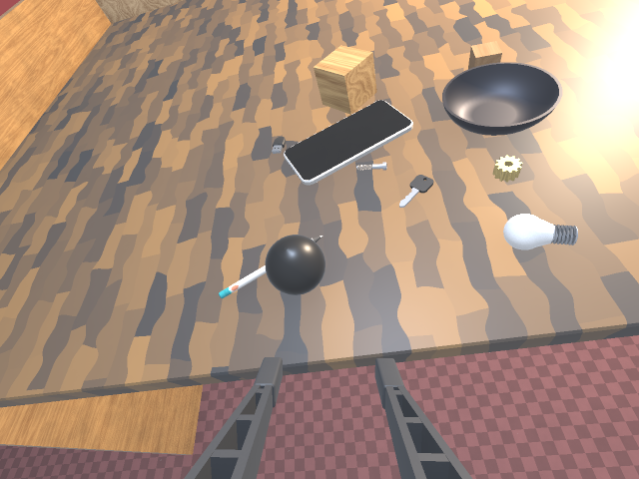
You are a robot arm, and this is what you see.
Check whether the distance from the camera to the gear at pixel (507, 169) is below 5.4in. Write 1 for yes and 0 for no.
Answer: 0
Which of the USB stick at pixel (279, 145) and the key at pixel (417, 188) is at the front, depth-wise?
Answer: key
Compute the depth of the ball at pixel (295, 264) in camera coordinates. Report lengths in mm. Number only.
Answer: 278
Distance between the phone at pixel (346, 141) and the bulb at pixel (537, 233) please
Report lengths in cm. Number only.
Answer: 24.2
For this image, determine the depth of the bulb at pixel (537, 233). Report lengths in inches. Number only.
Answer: 10.6
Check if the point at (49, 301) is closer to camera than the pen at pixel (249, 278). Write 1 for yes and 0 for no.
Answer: 0
